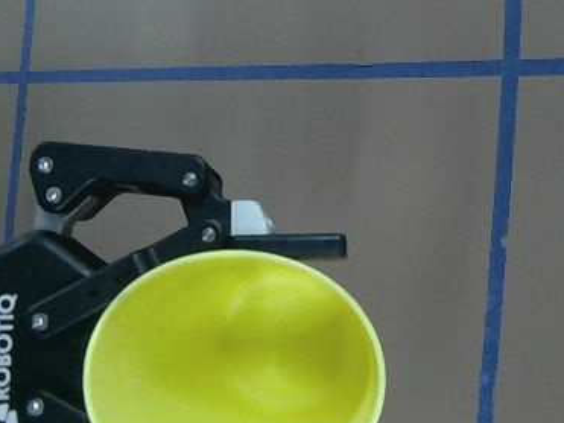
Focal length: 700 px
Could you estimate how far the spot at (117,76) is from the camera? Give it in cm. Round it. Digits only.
55
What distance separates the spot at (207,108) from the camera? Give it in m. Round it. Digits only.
0.51
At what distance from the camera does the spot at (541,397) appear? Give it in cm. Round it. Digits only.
39
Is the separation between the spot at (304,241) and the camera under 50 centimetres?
yes
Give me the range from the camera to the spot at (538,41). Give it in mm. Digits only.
402
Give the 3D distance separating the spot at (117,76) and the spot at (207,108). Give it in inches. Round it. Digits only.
3
